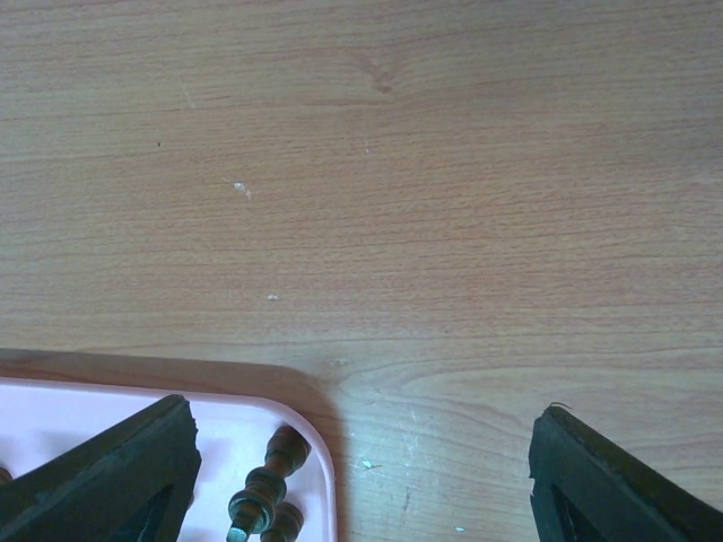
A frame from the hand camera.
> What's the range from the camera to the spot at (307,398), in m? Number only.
0.192
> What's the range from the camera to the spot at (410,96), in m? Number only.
0.159
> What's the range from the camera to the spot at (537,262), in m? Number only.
0.161
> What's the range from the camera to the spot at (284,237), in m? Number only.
0.180
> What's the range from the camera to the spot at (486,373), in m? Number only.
0.173
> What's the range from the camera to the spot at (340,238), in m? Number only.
0.175
